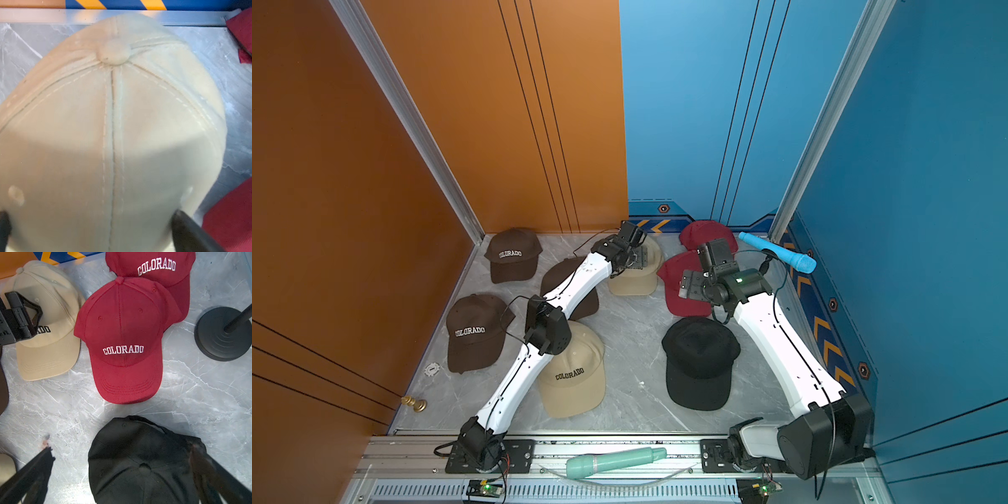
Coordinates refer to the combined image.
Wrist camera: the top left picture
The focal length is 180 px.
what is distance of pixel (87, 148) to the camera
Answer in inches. I'd say 3.0in.
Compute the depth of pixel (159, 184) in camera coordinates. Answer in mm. Roughly 85mm from the viewpoint.
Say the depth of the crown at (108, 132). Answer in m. It's roughly 0.079m from the lens.
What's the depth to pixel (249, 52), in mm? The camera is 234mm from pixel (249, 52).
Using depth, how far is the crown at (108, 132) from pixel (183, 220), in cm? roughly 5.4cm
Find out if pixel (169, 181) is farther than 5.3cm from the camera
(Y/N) Y
